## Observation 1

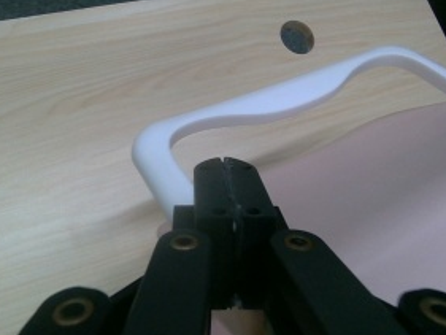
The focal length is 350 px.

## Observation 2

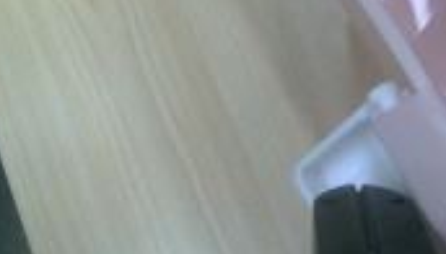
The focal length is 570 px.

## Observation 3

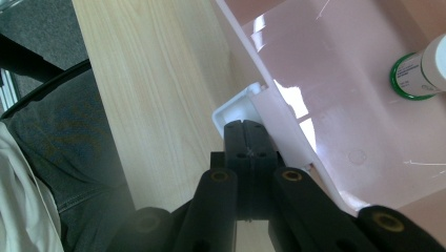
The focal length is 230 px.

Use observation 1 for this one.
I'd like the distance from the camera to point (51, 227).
31.7 cm
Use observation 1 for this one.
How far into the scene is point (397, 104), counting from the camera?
49.1 cm
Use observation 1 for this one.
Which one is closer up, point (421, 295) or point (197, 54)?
Point (421, 295)
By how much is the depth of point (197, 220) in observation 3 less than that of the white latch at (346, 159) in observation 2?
7.1 cm
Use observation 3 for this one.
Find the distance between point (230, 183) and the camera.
6.9 cm
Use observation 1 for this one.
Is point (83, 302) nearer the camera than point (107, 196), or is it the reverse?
Point (83, 302)
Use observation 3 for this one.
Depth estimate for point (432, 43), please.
14.4 cm
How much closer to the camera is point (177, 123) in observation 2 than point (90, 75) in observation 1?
11.6 cm
